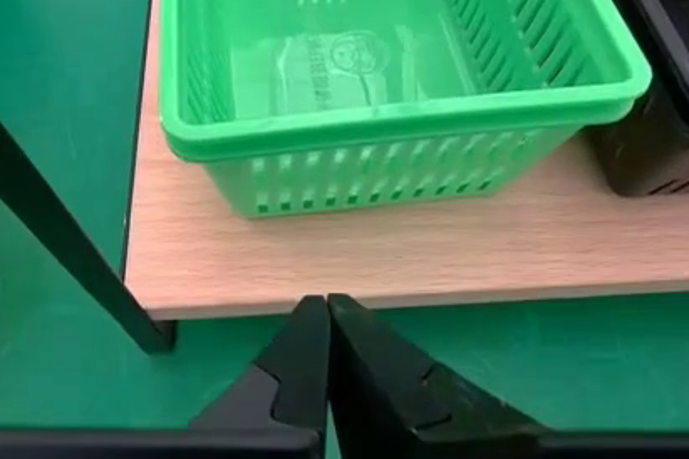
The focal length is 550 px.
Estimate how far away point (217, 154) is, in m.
0.12
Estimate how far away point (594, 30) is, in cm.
13.5
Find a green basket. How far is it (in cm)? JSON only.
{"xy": [399, 49], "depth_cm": 20.5}
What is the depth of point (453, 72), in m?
0.20
